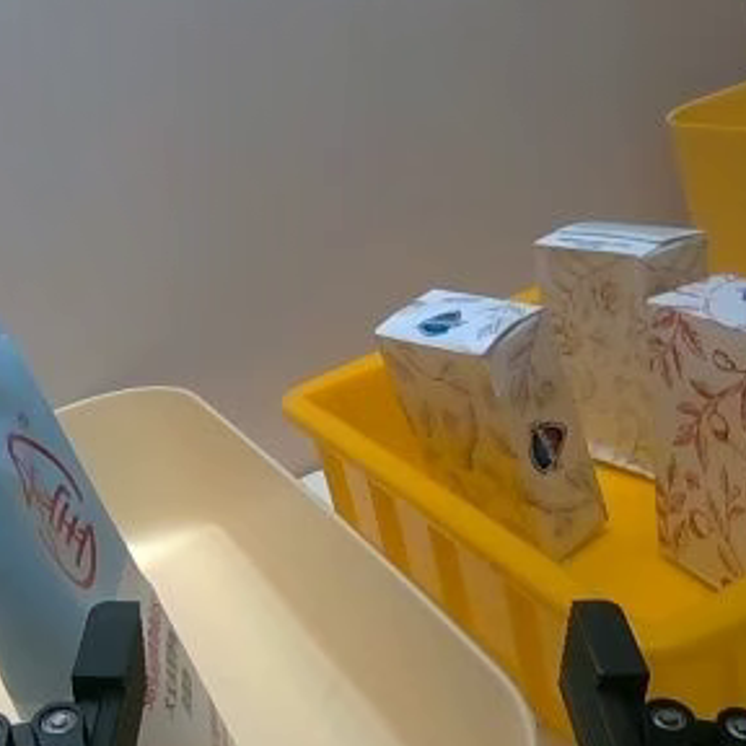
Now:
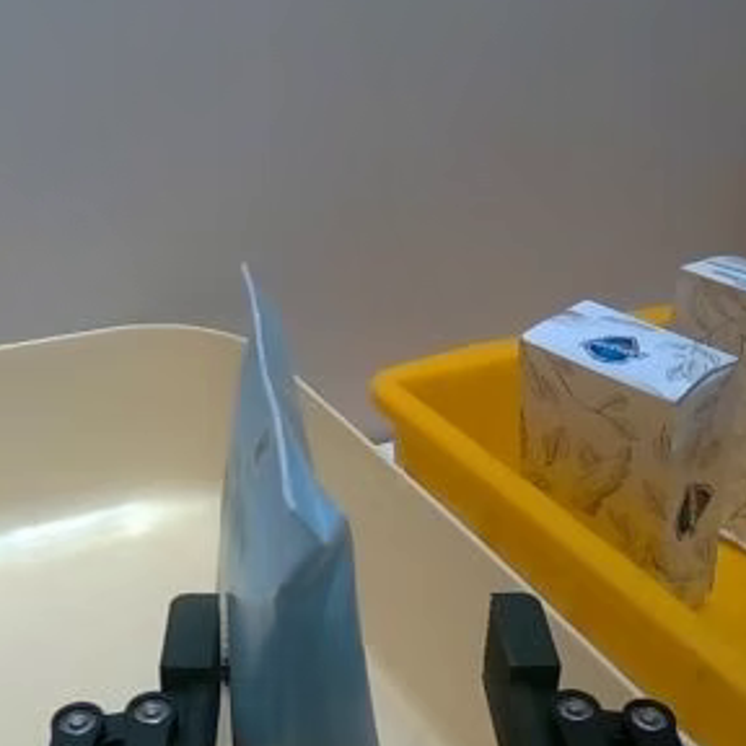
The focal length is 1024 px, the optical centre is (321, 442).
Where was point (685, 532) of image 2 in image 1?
[547, 467]
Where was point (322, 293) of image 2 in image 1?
[255, 338]
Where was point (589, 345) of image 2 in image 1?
[422, 325]
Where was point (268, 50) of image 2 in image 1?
[148, 149]
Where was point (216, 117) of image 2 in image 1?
[118, 214]
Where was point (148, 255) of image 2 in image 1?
[92, 337]
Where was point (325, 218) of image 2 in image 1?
[238, 274]
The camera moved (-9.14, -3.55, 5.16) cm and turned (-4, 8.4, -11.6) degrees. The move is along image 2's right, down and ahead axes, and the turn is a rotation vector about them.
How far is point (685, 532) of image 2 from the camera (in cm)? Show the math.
Match in image 1: (547, 467)
Lens distortion: small
Without the rotation = (547, 467) rotated by (4, -8.4, 11.6) degrees = (392, 425)
Disparity in x = 392 - 685 = -293 px
Pixels from centre = 392 - 321 = 71 px
Depth = (focal length * move right - pixels from centre * move ahead) / disparity = (1024 * (-9.14) - 71 * 5.16) / (-293) = (-9359.36 - 366.36) / (-293) = -9725.72 / (-293) = 33.2 cm
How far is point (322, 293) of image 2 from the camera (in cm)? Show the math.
Match in image 1: (255, 338)
Lens distortion: small
Without the rotation = (255, 338) rotated by (4, -8.4, 11.6) degrees = (132, 236)
Disparity in x = 132 - 322 = -190 px
Pixels from centre = 132 - 321 = -189 px
Depth = (focal length * move right - pixels from centre * move ahead) / disparity = (1024 * (-9.14) - (-189) * 5.16) / (-190) = (-9359.36 - (-975.24)) / (-190) = -8384.12 / (-190) = 44.1 cm
